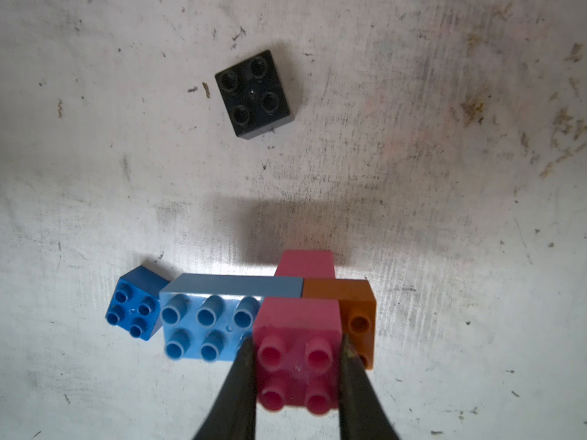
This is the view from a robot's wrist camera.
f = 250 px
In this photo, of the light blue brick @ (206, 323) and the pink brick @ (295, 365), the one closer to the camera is the pink brick.
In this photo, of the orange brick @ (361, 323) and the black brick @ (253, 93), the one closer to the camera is the orange brick.
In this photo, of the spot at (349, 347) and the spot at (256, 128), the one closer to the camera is the spot at (349, 347).
